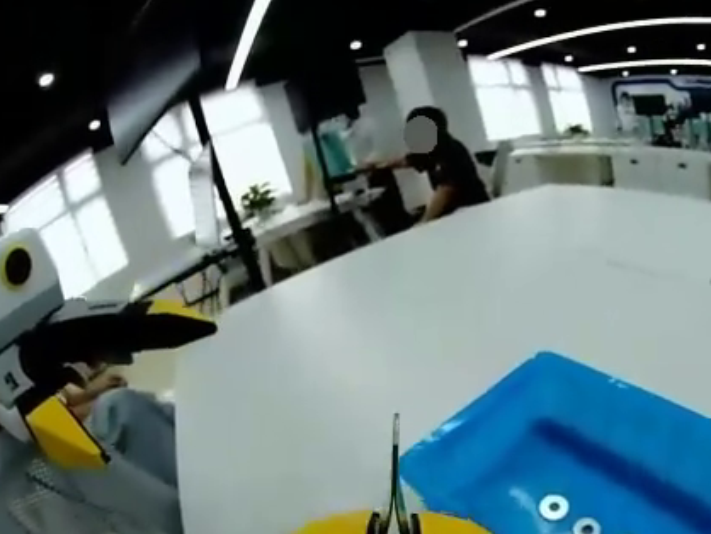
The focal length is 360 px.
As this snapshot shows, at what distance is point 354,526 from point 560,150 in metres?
3.578

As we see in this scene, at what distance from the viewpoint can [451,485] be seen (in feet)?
0.560

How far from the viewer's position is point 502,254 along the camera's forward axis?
54.4 centimetres

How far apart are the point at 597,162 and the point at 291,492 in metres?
3.914

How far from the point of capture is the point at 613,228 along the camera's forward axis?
1.740 ft

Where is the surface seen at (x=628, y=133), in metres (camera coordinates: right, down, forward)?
(3.831, -2.212, 3.897)

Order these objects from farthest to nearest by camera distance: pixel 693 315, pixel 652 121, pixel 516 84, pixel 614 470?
pixel 516 84
pixel 652 121
pixel 693 315
pixel 614 470

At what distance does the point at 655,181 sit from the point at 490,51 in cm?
395.4

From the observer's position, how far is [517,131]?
16.349 ft

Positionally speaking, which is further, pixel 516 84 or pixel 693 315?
pixel 516 84

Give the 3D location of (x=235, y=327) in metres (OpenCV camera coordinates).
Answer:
(-0.208, 0.098, 0.591)

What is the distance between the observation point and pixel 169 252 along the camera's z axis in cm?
383.8

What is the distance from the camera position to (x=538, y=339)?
0.300 meters

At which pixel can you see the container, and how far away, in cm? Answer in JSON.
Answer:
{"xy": [640, 465], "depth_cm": 13.2}

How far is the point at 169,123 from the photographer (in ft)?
11.963

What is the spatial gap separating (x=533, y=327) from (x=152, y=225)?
14.087ft

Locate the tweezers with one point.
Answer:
(393,471)

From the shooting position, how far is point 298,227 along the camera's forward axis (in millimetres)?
2138

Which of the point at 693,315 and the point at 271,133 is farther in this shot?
the point at 271,133
